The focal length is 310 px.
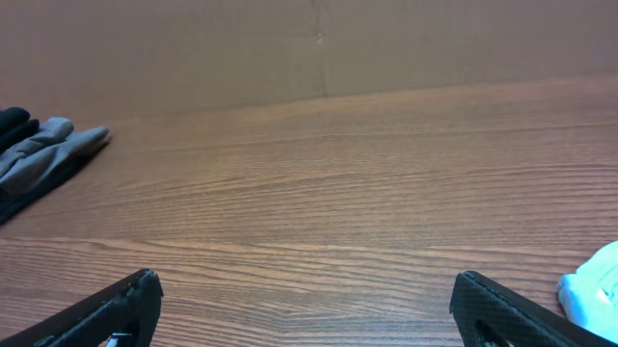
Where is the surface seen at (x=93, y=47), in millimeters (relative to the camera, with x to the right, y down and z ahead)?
(-438, -257, 638)

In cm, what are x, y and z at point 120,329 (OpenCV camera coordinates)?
(-4.6, 3.9, 7.7)

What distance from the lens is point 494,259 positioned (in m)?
0.271

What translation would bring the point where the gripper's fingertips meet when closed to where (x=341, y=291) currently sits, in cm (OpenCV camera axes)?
(3.1, 7.0, 17.8)

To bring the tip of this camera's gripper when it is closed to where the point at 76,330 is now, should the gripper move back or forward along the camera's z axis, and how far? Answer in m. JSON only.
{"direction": "back", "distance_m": 0.033}

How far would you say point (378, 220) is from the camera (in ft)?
1.095

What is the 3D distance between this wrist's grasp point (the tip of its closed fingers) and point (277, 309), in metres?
0.195

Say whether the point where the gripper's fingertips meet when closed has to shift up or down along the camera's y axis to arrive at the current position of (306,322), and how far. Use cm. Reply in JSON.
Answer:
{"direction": "down", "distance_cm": 8.8}

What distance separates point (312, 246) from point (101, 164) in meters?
0.461

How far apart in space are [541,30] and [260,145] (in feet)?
1.595

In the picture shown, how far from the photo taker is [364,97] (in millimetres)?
592

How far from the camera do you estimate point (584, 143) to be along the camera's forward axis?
1.225ft

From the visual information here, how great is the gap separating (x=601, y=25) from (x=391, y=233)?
19.49 inches

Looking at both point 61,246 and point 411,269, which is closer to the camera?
point 411,269

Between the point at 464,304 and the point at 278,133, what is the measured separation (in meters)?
0.469

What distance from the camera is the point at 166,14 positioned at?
575 mm

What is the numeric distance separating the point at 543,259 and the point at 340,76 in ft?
1.445

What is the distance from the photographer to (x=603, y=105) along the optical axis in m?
0.430

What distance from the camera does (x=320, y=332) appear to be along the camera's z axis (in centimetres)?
24.7

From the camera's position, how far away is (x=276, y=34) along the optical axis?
566 millimetres

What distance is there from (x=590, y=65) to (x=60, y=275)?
0.819m

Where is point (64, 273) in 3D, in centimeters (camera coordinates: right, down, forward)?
(-27.6, 11.5, 35.3)

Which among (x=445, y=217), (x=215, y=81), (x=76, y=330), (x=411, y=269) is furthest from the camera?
(x=215, y=81)

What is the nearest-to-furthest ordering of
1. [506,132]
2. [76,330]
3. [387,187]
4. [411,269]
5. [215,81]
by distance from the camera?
1. [76,330]
2. [411,269]
3. [387,187]
4. [506,132]
5. [215,81]

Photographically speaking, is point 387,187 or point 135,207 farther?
point 135,207

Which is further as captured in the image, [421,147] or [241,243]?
[421,147]

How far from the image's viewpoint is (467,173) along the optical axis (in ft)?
1.203
